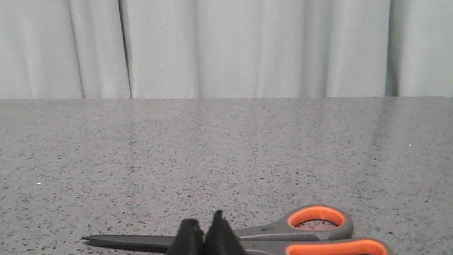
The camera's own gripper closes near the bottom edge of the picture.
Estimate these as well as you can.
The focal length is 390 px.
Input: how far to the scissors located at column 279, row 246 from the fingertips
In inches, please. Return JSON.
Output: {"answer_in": 6.1}
